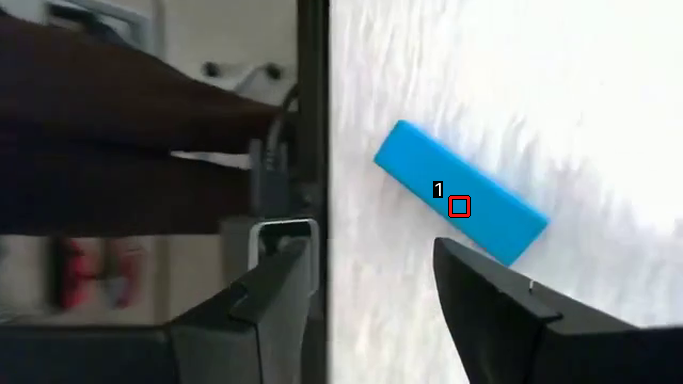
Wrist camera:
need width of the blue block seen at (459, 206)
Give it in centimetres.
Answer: roughly 2.5 centimetres
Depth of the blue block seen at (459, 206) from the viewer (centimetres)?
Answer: roughly 14.6 centimetres
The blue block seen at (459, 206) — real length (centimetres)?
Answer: roughly 7.5 centimetres
